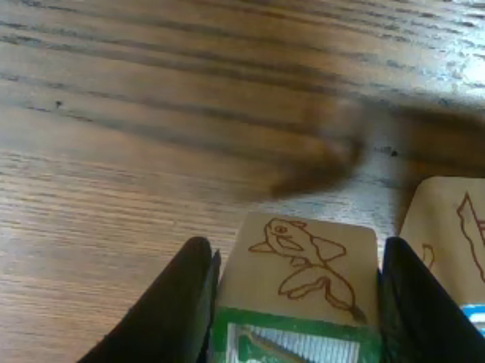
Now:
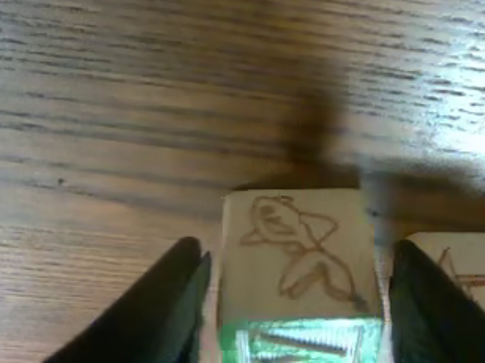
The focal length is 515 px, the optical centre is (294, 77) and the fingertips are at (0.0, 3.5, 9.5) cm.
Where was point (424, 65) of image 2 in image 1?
out of view
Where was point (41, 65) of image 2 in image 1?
out of view
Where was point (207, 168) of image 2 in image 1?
[216, 95]
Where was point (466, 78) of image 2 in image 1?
out of view
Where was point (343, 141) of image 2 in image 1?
[366, 69]
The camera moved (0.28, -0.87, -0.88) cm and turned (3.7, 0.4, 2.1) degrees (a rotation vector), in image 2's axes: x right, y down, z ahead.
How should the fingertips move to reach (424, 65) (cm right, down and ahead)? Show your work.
Match in image 1: out of view, so can't triangulate
Estimated depth ≈ 9.5 cm
Right of the camera = (x - centre x) × depth / focal length = (424 - 294) × 9.5 / 515 = 2.4 cm
Down from the camera = (y - centre y) × depth / focal length = (65 - 77) × 9.5 / 515 = -0.2 cm
From the fingertips = (right, down, depth) - fingertips = (2.4, -0.2, 9.5) - (0.0, 3.5, 9.5) = (2.4, -3.7, 0.0) cm
Would the fingertips close on that exact spot? no
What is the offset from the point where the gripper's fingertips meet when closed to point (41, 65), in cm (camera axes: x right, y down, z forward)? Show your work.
Match in image 1: out of view, so can't triangulate
Estimated depth ≈ 9.2 cm
Right of the camera = (x - centre x) × depth / focal length = (41 - 294) × 9.2 / 515 = -4.5 cm
Down from the camera = (y - centre y) × depth / focal length = (65 - 77) × 9.2 / 515 = -0.2 cm
From the fingertips = (right, down, depth) - fingertips = (-4.5, -0.2, 9.2) - (0.0, 3.5, 9.5) = (-4.5, -3.7, -0.3) cm
Would the fingertips close on that exact spot? no
